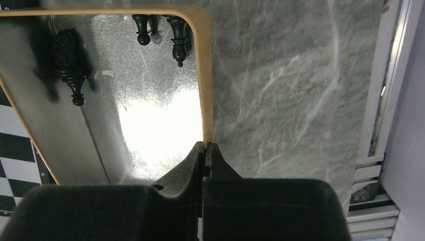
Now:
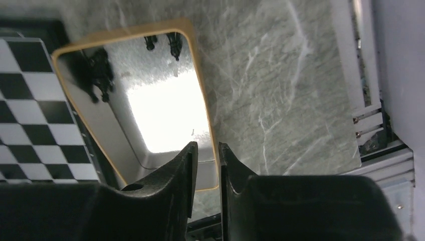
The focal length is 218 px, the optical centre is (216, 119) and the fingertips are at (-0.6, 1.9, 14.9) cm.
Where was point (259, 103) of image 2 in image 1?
[265, 132]
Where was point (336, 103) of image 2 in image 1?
[345, 149]
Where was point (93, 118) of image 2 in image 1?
[46, 120]
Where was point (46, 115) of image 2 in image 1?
out of view
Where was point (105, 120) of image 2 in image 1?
[67, 126]
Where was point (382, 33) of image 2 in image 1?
[410, 85]
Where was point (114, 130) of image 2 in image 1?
[80, 140]
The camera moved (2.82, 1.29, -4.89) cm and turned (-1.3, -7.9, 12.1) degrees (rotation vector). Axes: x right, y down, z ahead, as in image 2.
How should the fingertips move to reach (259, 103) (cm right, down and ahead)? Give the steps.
Same point in image 1: (265, 132)
Lens distortion: small
Without the rotation = (265, 132) rotated by (1.3, 7.9, -12.1) degrees = (299, 113)
Disparity in x = 299 - 259 = 40 px
Pixels from centre = 299 - 216 = 83 px
Depth = (focal length * move right - pixels from centre * move ahead) / disparity = (218 * 2.82 - 83 * (-4.89)) / 40 = (614.76 - (-405.87)) / 40 = 1020.63 / 40 = 25.5 cm
Right of the camera = (x - centre x) * depth / focal length = (259 - 216) * 25.5 / 218 = 5.0 cm
Down from the camera = (y - centre y) * depth / focal length = (103 - 119) * 25.5 / 218 = -1.9 cm
Offset = (right, down, depth) - fingertips = (5.0, -1.9, 25.5) - (-0.6, 1.9, 14.9) = (5.6, -3.8, 10.6) cm
Would closing now pinch that exact spot? no
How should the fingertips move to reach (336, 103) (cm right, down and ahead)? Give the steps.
Same point in image 1: (345, 149)
Lens distortion: small
Without the rotation = (345, 149) rotated by (1.3, 7.9, -12.1) degrees = (392, 113)
Disparity in x = 392 - 336 = 56 px
Pixels from centre = 392 - 216 = 176 px
Depth = (focal length * move right - pixels from centre * move ahead) / disparity = (218 * 2.82 - 176 * (-4.89)) / 56 = (614.76 - (-860.64)) / 56 = 1475.4 / 56 = 26.3 cm
Right of the camera = (x - centre x) * depth / focal length = (336 - 216) * 26.3 / 218 = 14.5 cm
Down from the camera = (y - centre y) * depth / focal length = (103 - 119) * 26.3 / 218 = -1.9 cm
Offset = (right, down, depth) - fingertips = (14.5, -1.9, 26.3) - (-0.6, 1.9, 14.9) = (15.1, -3.8, 11.4) cm
Would closing now pinch that exact spot? no
